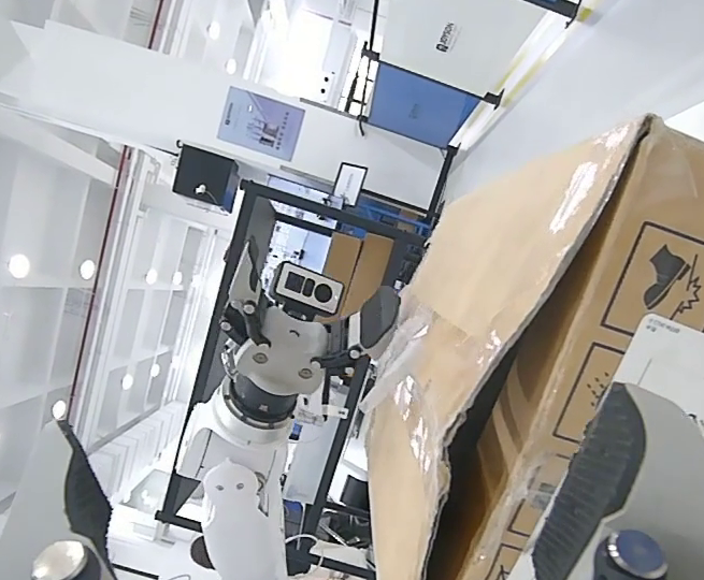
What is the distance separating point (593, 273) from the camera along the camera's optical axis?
15.8 cm

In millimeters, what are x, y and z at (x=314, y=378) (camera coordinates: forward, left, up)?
(406, 31, -74)

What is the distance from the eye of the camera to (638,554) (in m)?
0.062

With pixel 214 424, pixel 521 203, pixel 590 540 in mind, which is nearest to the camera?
pixel 590 540

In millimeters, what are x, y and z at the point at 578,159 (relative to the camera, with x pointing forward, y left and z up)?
(194, -83, 46)

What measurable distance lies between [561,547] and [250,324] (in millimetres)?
324

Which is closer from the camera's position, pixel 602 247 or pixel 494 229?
pixel 602 247

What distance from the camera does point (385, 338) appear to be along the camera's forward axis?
1.257 feet

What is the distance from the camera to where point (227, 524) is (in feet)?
1.588

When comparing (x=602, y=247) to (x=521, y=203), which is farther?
(x=521, y=203)

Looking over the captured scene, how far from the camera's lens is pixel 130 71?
12.745 feet

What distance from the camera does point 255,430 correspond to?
0.430 m

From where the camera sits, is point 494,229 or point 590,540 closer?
point 590,540

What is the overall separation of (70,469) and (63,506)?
0.015m

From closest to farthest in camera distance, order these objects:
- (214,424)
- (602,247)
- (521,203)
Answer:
1. (602,247)
2. (521,203)
3. (214,424)

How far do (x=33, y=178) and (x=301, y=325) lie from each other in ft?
16.714

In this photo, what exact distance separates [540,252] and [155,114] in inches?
165.69

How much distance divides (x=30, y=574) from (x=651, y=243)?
17.0cm

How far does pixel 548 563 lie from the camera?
3.15 inches

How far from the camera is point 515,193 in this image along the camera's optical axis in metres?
0.255

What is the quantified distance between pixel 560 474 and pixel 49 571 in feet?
0.490

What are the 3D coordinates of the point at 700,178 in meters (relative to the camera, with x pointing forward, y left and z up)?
(0.151, -0.101, 0.032)

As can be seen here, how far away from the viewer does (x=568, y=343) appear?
6.36 inches
